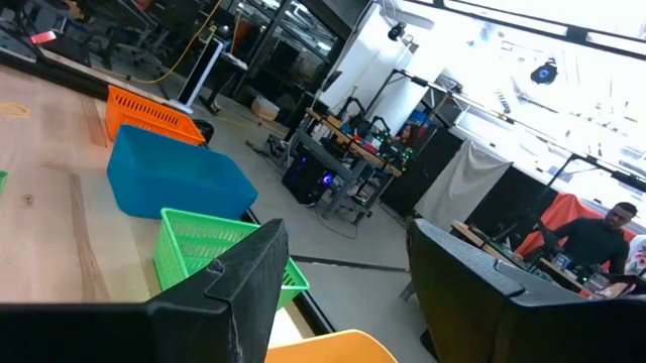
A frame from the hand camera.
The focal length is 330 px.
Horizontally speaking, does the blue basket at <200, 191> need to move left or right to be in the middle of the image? Right.
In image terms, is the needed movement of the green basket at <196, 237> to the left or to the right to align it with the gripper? Right.
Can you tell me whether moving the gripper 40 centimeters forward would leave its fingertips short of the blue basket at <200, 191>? No.
